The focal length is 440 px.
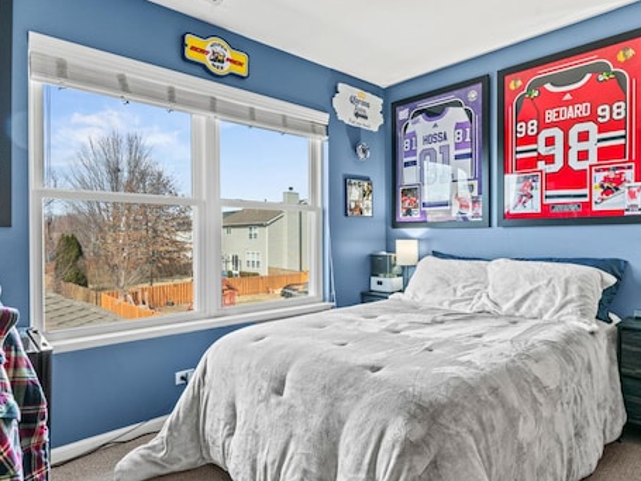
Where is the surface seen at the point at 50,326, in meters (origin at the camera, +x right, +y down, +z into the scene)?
(-1.48, 0.48, 2.48)

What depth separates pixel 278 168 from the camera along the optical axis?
354 centimetres

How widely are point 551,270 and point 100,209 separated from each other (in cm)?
277

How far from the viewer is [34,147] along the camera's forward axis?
96.6 inches

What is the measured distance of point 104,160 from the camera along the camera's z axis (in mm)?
2723

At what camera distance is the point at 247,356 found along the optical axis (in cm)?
196

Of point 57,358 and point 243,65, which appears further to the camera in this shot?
point 243,65

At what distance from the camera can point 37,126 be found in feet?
8.11

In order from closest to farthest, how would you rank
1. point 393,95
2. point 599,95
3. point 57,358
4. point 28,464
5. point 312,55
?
1. point 28,464
2. point 57,358
3. point 599,95
4. point 312,55
5. point 393,95

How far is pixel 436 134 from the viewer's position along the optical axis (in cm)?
385

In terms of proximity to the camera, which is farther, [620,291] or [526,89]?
[526,89]

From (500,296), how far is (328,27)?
2159mm

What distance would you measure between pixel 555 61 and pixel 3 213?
353 centimetres

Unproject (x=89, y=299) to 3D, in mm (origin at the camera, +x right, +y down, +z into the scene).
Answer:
(-1355, 353, 2658)

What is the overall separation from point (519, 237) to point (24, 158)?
3.19 meters

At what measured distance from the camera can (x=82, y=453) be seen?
2422mm

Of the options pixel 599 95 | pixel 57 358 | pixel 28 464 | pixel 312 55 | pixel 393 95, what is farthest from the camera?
pixel 393 95

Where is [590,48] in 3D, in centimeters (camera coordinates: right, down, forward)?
(182, -128, 291)

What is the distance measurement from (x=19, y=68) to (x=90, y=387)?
1.72m

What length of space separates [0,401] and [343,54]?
330 cm

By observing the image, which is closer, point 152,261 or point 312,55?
point 152,261

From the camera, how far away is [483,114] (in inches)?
137

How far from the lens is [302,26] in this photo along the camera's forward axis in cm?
308
